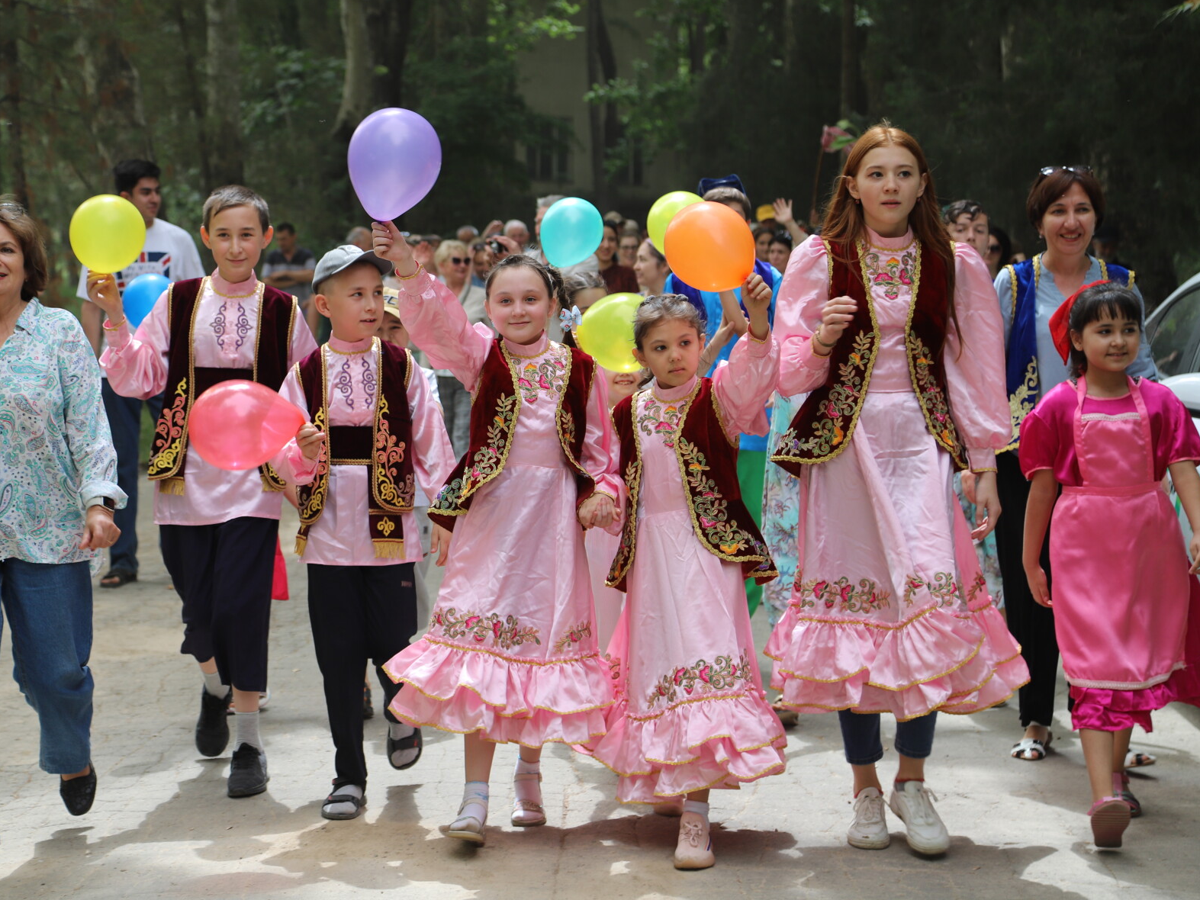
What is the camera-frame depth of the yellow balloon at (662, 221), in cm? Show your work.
Edges: (695, 193), (655, 248)
Actual size parallel to the image plane ≈ 28.3 cm
Apparent size = √((695 − 655)² + (248 − 193)²) = 68 px
Focal length ≈ 1470 px
Depth = focal length × actual size / apparent size = 1470 × 28.3 / 68 = 611.8 cm
